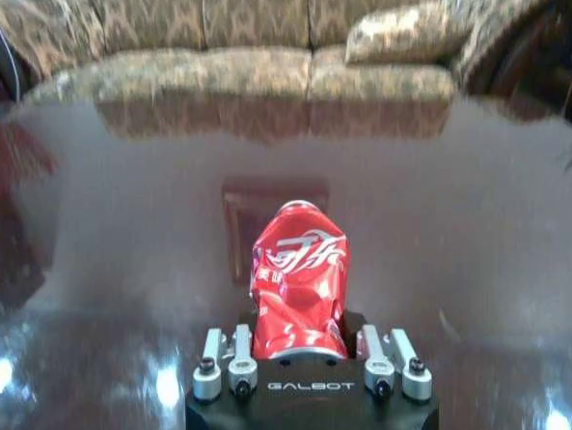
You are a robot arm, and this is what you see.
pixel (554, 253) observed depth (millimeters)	312
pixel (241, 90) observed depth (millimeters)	1083
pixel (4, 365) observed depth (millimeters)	237
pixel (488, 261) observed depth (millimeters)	307
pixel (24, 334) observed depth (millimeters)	257
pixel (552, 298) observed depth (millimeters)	269
